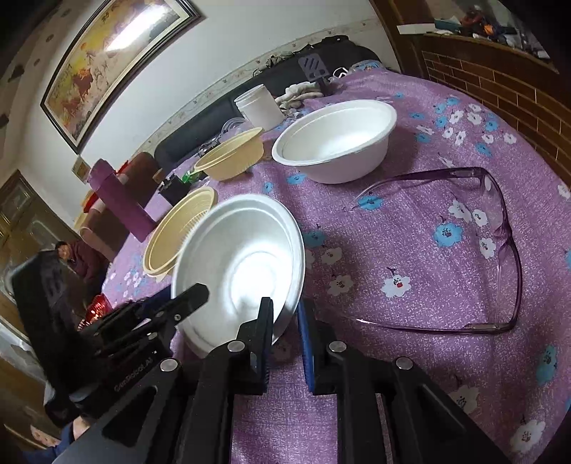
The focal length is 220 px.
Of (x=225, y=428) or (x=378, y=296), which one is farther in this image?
(x=378, y=296)

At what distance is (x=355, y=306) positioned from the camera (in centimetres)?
14.7

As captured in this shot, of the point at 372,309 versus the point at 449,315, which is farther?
the point at 372,309

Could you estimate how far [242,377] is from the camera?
0.07 m

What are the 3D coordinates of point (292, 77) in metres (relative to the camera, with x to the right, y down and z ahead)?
(0.068, -1.104, 1.121)

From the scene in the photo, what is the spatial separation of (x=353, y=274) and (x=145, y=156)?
2146 mm

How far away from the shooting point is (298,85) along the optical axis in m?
0.49

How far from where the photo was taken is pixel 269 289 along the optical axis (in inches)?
6.97

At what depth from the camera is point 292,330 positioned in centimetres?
15.8

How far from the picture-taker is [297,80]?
3.698 ft

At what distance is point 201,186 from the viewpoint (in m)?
0.46

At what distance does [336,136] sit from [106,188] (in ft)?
1.56

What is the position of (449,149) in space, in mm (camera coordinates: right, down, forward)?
(188, -109, 174)

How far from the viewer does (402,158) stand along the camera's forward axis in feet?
0.67

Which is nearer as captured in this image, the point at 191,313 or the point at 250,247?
the point at 191,313

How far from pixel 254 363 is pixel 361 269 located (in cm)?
11.8

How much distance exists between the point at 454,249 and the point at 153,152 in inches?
88.35

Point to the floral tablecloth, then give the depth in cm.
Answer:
(434,356), 9.6 cm
